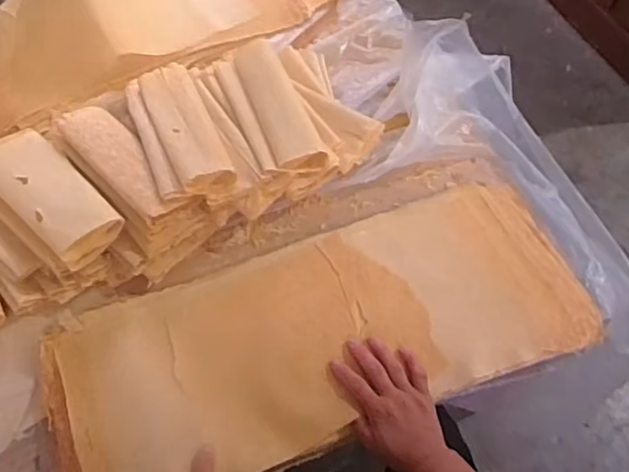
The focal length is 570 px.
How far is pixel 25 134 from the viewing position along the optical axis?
88.7 cm

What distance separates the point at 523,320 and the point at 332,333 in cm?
25.4

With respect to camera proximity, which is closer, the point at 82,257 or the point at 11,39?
the point at 82,257

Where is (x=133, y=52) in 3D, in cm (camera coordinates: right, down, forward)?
(-34.2, -34.6, 106.1)

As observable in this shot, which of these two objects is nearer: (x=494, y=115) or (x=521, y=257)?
(x=521, y=257)

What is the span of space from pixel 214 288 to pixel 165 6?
60.5cm

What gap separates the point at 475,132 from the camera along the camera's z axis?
92.0 cm

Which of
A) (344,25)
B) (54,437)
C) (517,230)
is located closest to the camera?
(54,437)

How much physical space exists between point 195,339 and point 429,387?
1.016 ft

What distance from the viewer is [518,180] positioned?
902 mm

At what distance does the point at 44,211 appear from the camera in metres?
0.759

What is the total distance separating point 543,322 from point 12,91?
99.1 cm

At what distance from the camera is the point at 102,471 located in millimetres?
617

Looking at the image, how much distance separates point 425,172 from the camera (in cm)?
91.3

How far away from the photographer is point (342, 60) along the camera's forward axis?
3.466 feet

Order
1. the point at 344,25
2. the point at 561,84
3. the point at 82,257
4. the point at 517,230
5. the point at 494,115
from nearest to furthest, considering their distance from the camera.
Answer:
the point at 82,257 < the point at 517,230 < the point at 494,115 < the point at 344,25 < the point at 561,84

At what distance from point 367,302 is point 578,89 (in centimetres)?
127.0

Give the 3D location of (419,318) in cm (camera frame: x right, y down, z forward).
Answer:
(13.9, 11.1, 76.4)

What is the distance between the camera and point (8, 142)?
34.43 inches

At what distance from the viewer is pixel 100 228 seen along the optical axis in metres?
0.752

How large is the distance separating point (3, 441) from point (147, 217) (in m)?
0.341

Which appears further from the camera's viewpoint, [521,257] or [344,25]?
[344,25]

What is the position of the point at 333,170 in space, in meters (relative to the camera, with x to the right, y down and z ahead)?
(0.028, -0.099, 0.855)
